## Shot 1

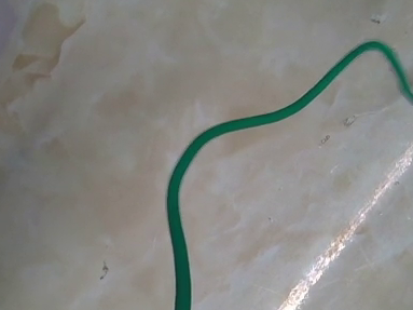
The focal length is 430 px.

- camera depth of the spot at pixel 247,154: 9.0 inches
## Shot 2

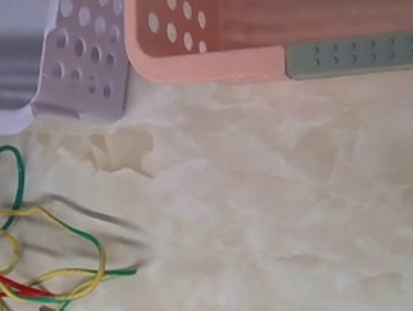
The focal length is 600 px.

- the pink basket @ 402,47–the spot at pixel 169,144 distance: 6.0 inches
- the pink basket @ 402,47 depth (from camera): 7.8 inches
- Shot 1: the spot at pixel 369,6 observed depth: 9.3 inches
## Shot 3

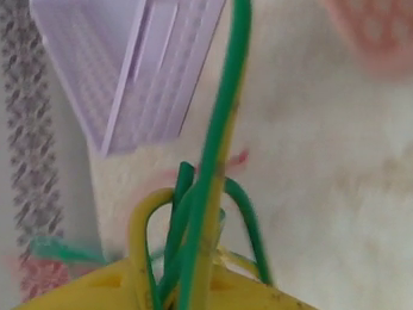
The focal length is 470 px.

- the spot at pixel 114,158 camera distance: 24.0 inches
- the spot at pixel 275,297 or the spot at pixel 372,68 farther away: The spot at pixel 372,68
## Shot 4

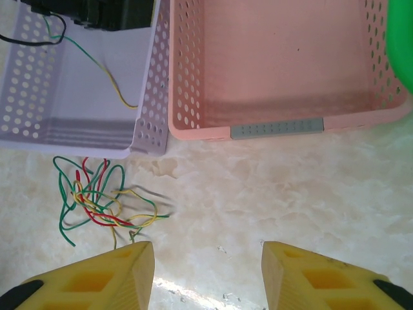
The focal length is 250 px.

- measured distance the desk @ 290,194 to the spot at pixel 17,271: 17.5 inches
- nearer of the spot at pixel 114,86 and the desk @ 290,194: The desk @ 290,194
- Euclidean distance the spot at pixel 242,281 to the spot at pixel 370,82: 10.2 inches
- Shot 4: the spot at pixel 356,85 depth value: 10.9 inches
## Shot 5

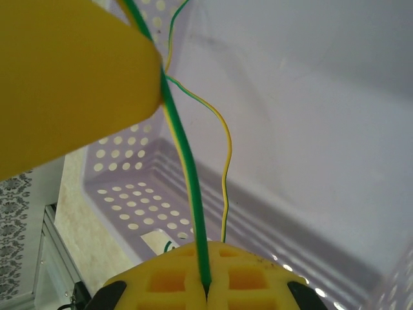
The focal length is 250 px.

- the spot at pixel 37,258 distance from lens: 24.8 inches
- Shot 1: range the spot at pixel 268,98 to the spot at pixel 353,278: 4.2 inches
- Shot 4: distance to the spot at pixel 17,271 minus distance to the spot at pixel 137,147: 5.1 inches
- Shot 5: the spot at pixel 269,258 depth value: 8.0 inches
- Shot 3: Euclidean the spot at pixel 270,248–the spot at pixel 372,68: 8.4 inches
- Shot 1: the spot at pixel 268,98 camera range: 9.1 inches
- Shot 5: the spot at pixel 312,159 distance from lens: 7.1 inches
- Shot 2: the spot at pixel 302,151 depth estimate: 11.5 inches
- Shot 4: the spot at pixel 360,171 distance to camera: 10.5 inches
